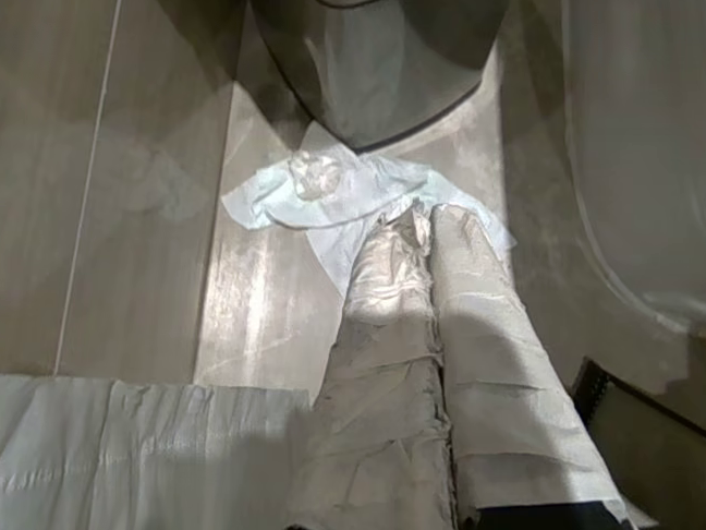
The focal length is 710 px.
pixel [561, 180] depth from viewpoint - 698 millimetres
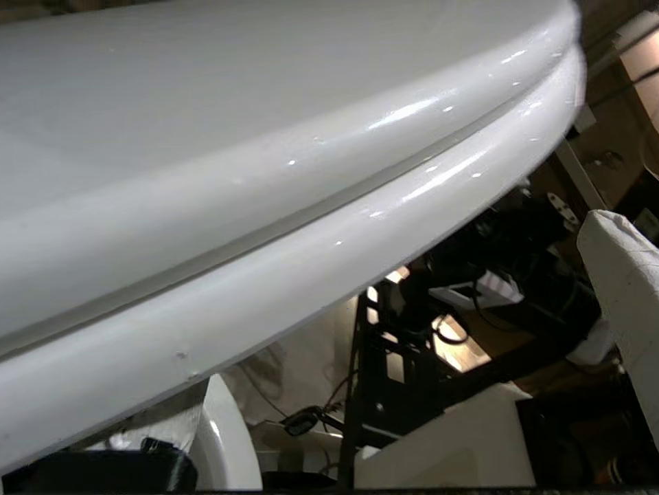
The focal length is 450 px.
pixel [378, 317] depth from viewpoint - 659 millimetres
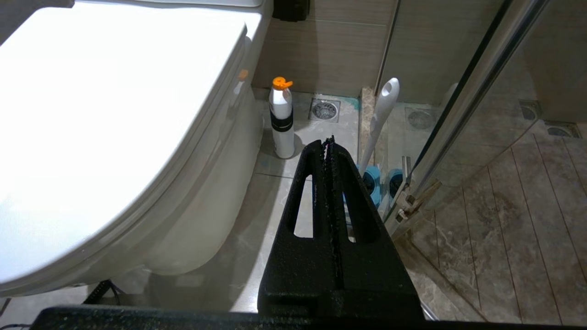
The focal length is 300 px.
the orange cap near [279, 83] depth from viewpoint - 674 millimetres
